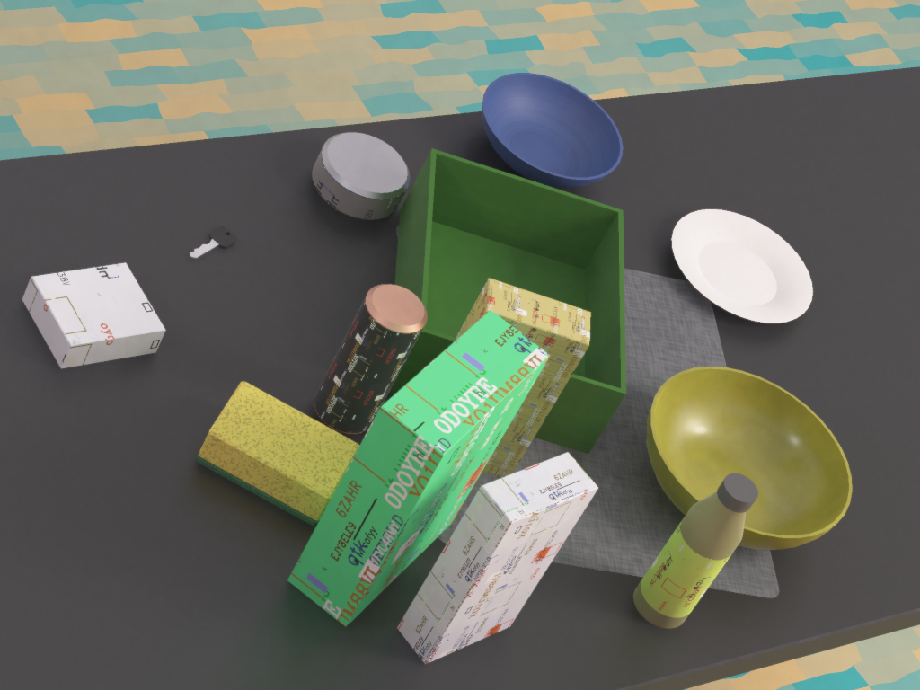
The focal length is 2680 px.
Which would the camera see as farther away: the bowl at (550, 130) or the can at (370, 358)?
bowl
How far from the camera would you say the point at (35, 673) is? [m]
1.94
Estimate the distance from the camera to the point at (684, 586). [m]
2.17
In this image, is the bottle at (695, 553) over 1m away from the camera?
Yes.
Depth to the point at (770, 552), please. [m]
2.32
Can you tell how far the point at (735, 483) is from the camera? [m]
2.12
